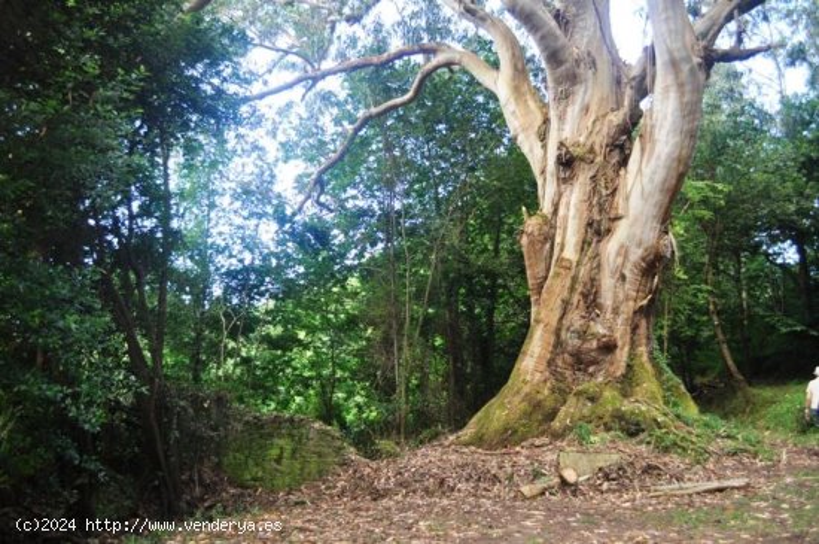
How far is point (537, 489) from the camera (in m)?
6.441
